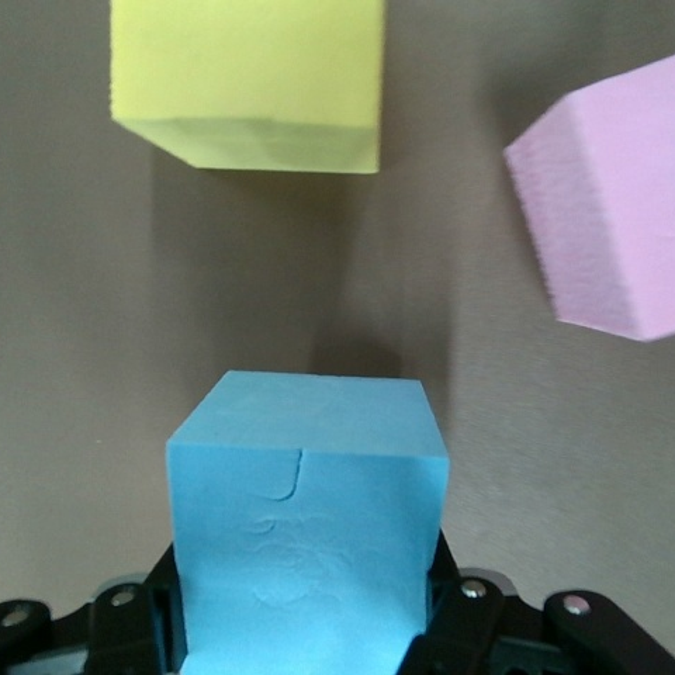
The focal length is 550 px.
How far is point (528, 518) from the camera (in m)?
0.193
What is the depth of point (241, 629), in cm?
11.8
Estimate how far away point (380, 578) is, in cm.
11.5
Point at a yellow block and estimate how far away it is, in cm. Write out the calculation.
Location: (245, 86)
Endpoints: (110, 87), (381, 87)
Size in the image = 381 - 110 = 271 px
Physical size ≈ 6.2 cm
Distance = focal length · physical size / size in the image = 550 · 6.2 / 271 = 12.6 cm
